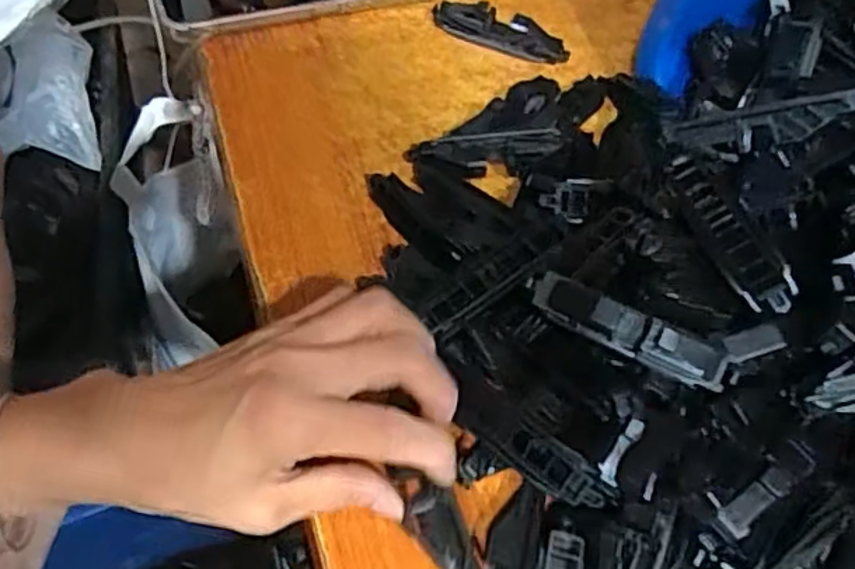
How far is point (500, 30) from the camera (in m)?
0.45
